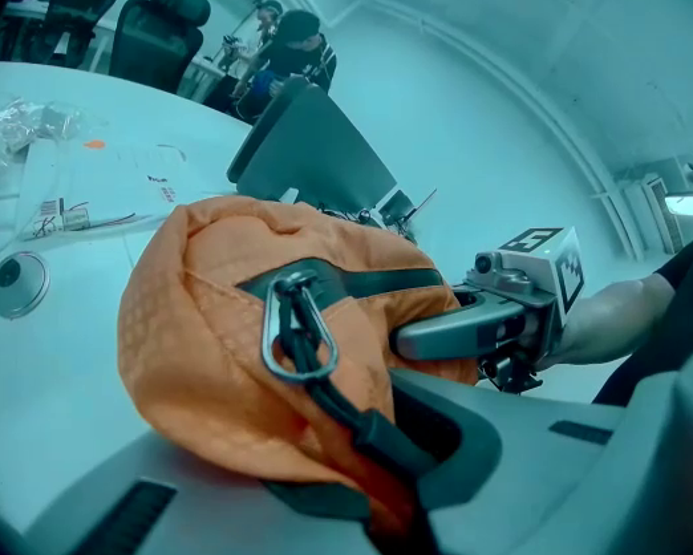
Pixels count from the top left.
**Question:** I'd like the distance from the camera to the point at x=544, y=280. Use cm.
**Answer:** 11.5 cm

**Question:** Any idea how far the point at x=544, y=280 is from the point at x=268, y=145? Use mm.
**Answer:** 418 mm

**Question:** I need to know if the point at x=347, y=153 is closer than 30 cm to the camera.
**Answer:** no

